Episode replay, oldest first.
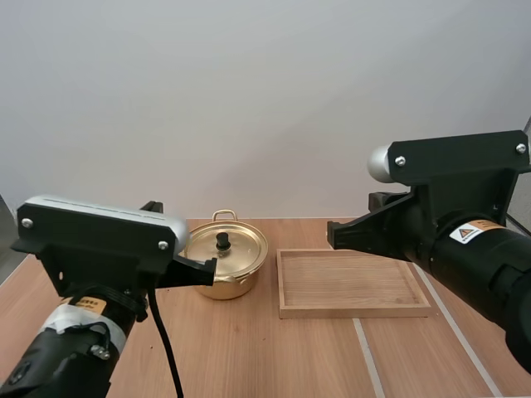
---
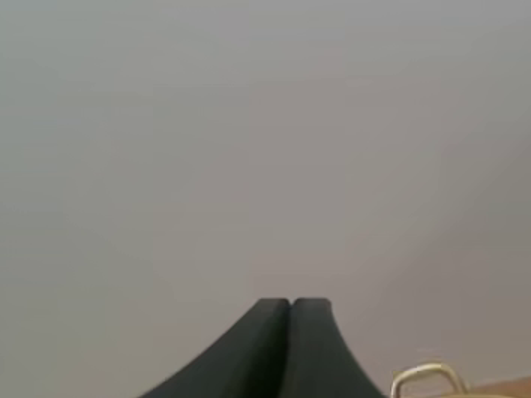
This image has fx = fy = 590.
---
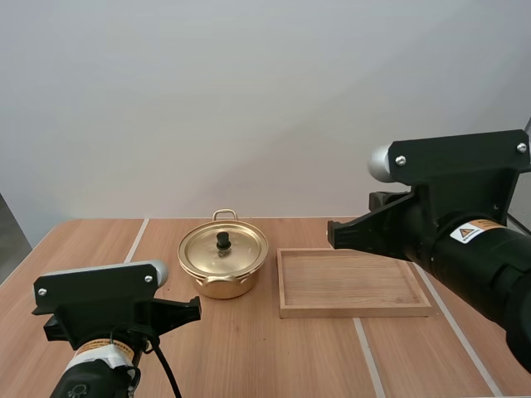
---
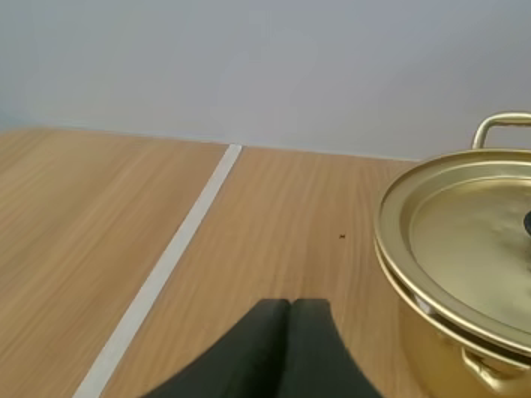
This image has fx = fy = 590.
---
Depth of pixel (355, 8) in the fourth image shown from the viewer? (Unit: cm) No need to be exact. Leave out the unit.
42

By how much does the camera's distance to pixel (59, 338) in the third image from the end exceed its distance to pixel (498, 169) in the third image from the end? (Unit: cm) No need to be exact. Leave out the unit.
8

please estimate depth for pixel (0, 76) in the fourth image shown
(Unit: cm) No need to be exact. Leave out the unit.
54

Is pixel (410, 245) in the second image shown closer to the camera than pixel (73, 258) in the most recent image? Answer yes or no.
no

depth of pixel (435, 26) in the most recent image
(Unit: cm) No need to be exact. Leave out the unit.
41

